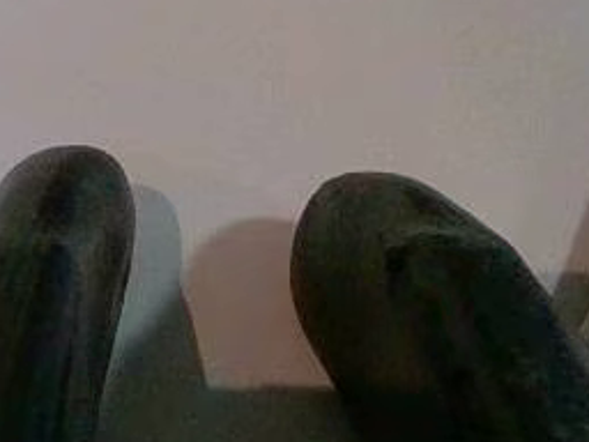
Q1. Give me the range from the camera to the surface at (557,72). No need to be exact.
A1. I'd say 12 cm.

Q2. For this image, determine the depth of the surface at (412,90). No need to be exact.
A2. 12 cm, roughly.

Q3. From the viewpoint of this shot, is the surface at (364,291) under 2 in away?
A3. No.

